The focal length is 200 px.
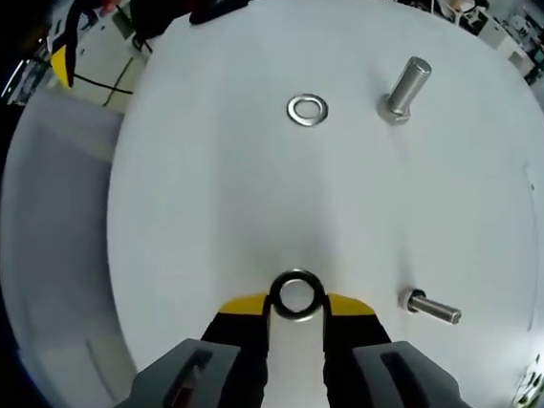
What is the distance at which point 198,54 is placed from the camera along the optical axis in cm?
20.3

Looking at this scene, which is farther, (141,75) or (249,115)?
(141,75)

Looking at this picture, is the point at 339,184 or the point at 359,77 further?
the point at 359,77

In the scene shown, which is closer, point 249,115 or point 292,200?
point 292,200

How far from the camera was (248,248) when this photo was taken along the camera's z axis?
142 mm

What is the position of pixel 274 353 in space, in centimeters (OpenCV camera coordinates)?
(0.0, 11.2, 12.3)

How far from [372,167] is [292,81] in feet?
0.367

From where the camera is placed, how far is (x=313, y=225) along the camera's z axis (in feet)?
0.461

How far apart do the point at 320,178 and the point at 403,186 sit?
0.229ft

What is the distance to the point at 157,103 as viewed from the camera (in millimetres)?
190

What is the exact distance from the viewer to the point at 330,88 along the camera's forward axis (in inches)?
6.50

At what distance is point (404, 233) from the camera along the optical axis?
5.13 inches

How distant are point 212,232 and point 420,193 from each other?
0.169 meters

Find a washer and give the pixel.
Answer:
(273, 295)

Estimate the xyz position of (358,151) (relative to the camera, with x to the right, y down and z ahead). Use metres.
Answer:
(0.068, -0.043, 0.148)

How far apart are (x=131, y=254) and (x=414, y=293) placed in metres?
0.240

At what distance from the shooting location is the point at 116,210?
16.6 centimetres

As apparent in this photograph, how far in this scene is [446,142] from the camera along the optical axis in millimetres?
140
